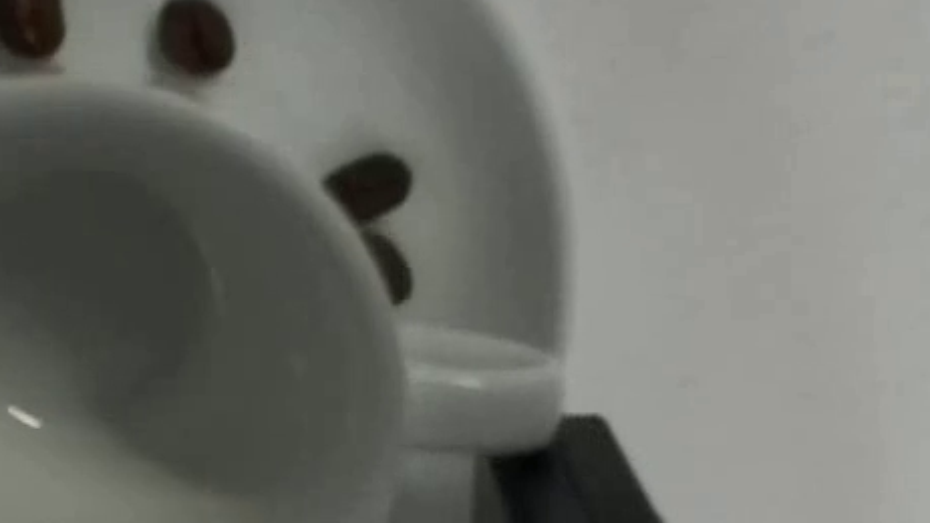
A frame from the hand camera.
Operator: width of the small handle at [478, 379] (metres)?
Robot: 0.017 m.
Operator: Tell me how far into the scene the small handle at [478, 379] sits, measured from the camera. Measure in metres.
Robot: 0.163 m.
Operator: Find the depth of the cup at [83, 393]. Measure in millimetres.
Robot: 184 mm.
